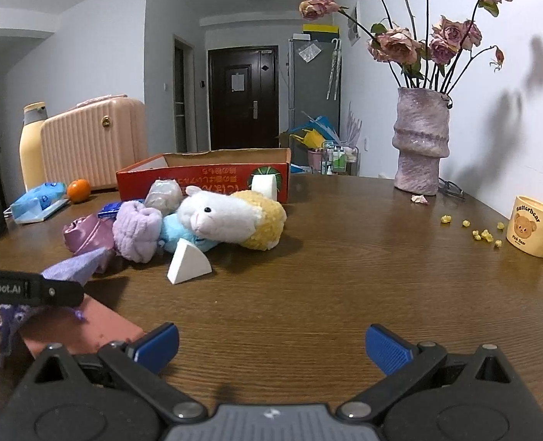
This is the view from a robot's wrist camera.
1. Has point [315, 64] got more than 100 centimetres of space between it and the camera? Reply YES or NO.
YES.
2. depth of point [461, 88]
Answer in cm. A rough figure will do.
Roughly 64 centimetres.
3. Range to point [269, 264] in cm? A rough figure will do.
Roughly 30 centimetres.
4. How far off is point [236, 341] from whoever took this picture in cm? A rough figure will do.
Roughly 20 centimetres.
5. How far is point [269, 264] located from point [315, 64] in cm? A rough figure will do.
Roughly 306 centimetres.
